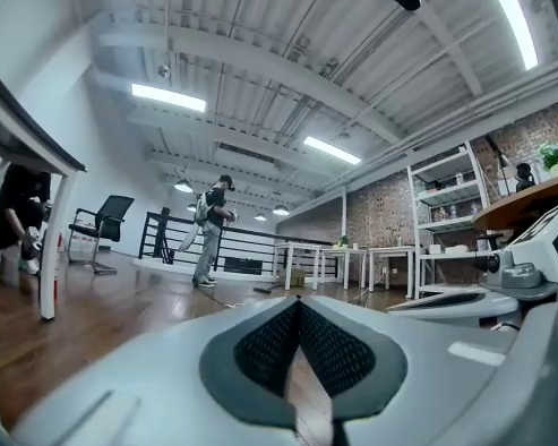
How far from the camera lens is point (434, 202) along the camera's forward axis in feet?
6.55

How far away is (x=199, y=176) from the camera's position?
5698 mm

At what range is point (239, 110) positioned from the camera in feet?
9.19

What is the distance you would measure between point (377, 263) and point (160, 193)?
7.11 meters

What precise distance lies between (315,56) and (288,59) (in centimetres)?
36.8

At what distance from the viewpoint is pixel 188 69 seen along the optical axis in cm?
191.5

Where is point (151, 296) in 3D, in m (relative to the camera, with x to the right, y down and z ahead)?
(-1.145, 0.654, 1.307)

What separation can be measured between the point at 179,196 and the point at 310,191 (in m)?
4.75

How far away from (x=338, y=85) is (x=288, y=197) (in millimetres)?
4450

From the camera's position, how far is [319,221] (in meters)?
5.46

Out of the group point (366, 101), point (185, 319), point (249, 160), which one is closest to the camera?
point (185, 319)

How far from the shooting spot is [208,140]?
12.557 ft

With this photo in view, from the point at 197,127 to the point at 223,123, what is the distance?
1.764 ft

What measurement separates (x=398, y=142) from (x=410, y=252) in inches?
76.86

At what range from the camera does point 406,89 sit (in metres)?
1.70

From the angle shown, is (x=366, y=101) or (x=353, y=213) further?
(x=353, y=213)

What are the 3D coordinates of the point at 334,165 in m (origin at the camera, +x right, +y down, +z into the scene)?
(1.428, -1.492, 4.139)

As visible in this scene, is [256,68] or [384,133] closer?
[256,68]

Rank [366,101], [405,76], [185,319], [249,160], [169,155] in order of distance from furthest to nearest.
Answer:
[169,155] → [249,160] → [366,101] → [405,76] → [185,319]

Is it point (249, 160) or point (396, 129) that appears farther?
point (249, 160)

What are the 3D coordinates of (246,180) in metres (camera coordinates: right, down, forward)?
(-1.038, -1.318, 5.230)

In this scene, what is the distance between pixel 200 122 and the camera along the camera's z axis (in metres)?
3.08

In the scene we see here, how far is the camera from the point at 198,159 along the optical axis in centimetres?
471.6
